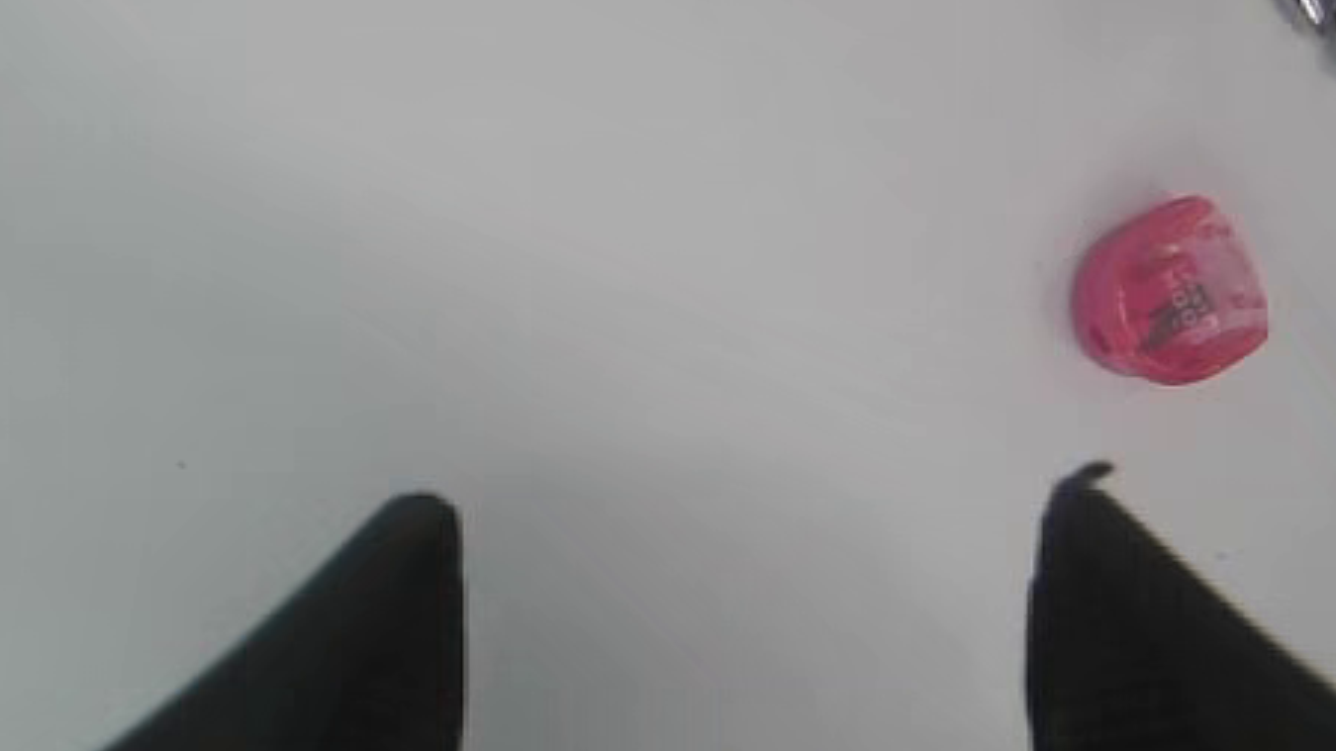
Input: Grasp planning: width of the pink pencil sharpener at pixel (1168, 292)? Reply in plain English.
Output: The pink pencil sharpener at pixel (1168, 292) is roughly 0.041 metres across.
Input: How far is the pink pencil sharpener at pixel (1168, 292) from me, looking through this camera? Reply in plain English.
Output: The estimated depth of the pink pencil sharpener at pixel (1168, 292) from the camera is 0.324 metres.
